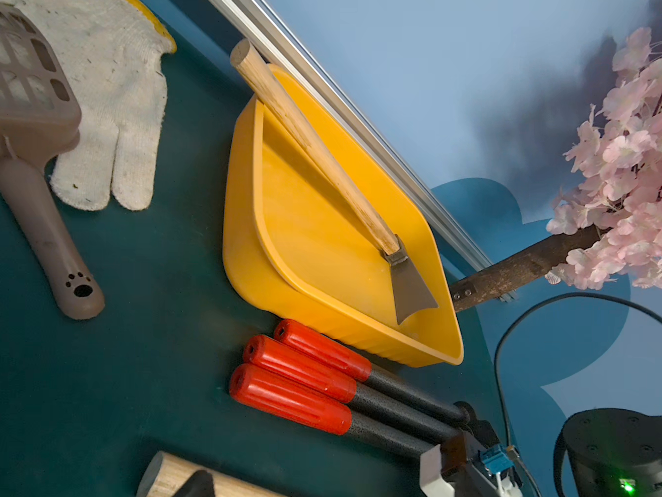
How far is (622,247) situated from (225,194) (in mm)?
493

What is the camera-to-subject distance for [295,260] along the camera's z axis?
0.342 m

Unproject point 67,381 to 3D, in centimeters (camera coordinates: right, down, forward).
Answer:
(-13.5, 6.4, 16.3)

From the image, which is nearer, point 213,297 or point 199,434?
point 199,434

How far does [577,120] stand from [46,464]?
68.4 centimetres

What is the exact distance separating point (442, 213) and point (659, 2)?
324mm

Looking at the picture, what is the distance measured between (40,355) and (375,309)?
33.3 cm

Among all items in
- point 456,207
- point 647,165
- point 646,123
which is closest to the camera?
point 646,123

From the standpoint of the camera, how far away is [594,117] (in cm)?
41.1

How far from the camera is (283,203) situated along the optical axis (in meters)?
0.370

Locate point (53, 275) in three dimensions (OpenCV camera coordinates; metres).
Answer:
(-0.146, 0.014, 0.174)

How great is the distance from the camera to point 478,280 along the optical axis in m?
0.564

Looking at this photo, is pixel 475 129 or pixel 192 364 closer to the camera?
pixel 192 364

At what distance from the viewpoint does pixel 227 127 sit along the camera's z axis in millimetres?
352

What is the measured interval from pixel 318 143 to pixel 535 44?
31.7 centimetres

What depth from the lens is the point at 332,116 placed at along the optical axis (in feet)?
1.312

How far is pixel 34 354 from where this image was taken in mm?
159

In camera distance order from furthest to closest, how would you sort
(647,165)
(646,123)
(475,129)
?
(475,129) > (647,165) > (646,123)

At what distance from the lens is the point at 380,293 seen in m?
0.453

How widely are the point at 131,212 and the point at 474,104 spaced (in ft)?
1.485

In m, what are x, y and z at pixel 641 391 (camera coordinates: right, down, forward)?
(0.600, 0.259, 0.607)

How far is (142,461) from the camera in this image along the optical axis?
0.171 m

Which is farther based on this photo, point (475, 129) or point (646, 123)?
point (475, 129)
